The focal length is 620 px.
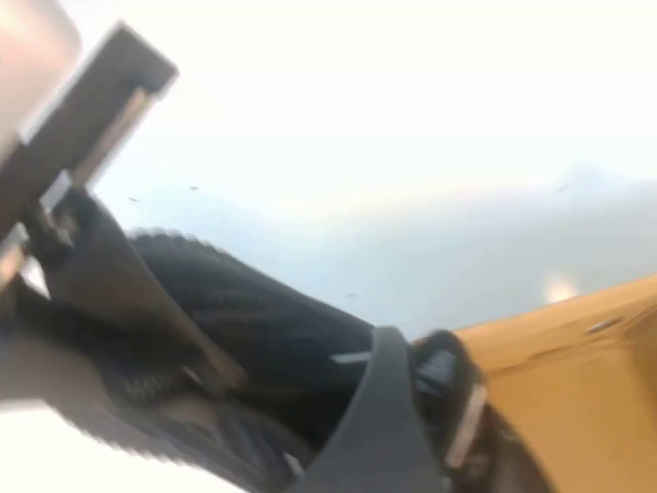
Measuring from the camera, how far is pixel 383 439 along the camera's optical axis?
76mm

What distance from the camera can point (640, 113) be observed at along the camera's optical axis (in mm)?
630

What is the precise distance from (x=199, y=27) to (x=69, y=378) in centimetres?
54.8

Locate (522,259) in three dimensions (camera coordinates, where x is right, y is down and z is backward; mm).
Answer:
(180, 5, -550)

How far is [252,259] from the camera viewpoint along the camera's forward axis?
1.745ft

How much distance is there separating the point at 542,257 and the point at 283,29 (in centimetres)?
34.7

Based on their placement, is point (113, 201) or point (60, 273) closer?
point (60, 273)

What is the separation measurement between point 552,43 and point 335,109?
25.4 centimetres

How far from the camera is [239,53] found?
0.628 metres

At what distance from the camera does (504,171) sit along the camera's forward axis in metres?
0.589

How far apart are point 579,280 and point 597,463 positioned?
155mm

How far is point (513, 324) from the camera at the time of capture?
1.326 feet

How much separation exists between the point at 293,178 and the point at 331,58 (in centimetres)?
15.0

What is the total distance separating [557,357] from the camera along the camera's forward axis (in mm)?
502

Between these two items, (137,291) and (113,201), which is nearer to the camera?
(137,291)

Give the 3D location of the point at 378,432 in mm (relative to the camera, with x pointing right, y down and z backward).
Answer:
(7, 22, -77)

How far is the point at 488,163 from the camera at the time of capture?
592 millimetres

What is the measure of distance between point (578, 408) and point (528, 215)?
0.177 meters

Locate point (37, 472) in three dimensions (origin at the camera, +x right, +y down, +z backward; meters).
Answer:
(-0.201, 0.156, -0.443)

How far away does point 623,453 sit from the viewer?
0.477 metres
